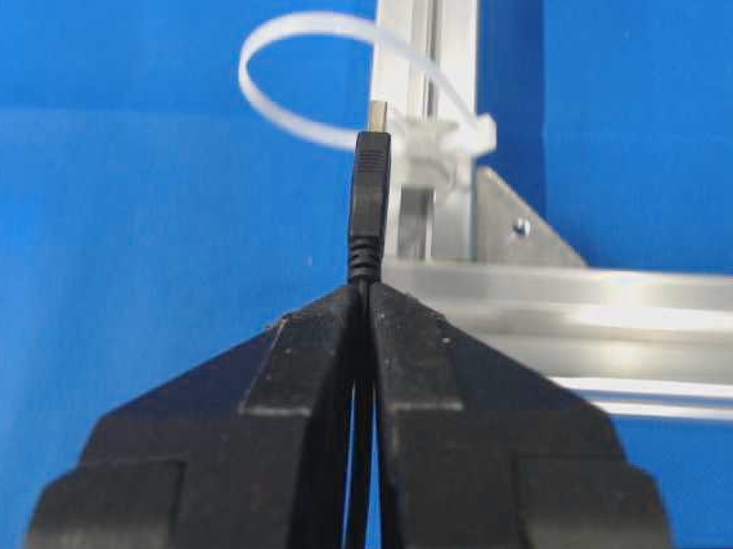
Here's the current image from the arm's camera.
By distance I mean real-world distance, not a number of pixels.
Let me check the distance from the spot at pixel (507, 525) to the spot at pixel (547, 414). 1.8 cm
Let me check the distance from the spot at pixel (180, 277) to the spot at pixel (10, 485). 7.0 cm
Let me check the distance from the spot at pixel (162, 300) to the spot at pixel (256, 113). 6.6 cm
How much larger is the depth of the spot at pixel (256, 113) than that of the spot at pixel (547, 414)? 17.7 cm
What distance is the spot at pixel (507, 525) from the camera at? 6.7 cm
What's the z-distance of the spot at pixel (10, 485) from the camera? 21.6 cm
